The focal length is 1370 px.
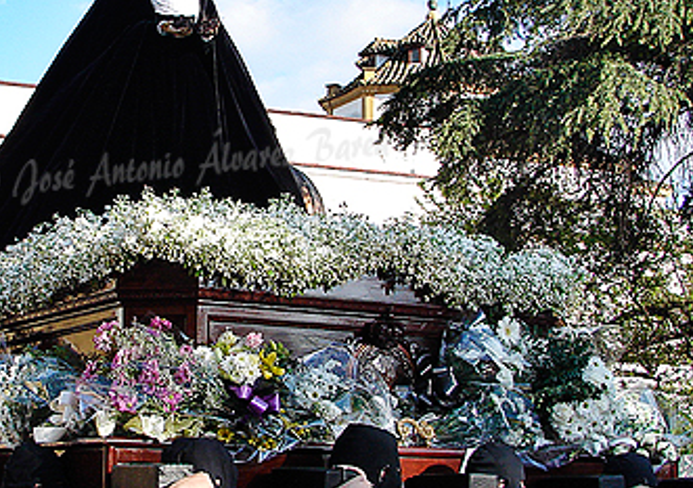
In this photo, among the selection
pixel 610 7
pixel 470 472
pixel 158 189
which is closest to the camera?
pixel 470 472

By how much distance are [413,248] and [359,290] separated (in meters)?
0.35

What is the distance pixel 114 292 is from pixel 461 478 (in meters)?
1.69

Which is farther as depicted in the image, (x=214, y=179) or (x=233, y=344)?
(x=214, y=179)

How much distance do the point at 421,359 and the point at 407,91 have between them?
7.01m

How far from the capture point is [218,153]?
687cm

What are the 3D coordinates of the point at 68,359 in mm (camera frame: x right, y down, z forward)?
(-1158, 480, 5625)

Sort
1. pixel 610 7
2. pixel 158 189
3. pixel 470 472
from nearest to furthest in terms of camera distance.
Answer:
pixel 470 472, pixel 158 189, pixel 610 7

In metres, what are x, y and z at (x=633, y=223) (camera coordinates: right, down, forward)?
(2.53, -0.18, 12.54)

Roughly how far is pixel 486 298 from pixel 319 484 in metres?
2.18

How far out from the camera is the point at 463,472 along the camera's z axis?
477 cm

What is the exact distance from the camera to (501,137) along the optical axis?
1195 cm

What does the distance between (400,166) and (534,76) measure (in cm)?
1045

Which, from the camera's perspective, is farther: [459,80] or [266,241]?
[459,80]

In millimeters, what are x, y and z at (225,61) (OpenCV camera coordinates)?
(-639, -959, 7215)

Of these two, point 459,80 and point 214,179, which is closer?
point 214,179

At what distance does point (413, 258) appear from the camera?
19.9 ft

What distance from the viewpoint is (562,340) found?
6.15 m

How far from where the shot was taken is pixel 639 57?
11.5m

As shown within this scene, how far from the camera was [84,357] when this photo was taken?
18.2 feet

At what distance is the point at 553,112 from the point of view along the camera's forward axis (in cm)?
1112

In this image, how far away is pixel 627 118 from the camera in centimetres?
1143

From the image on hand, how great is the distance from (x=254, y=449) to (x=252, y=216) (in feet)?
4.00
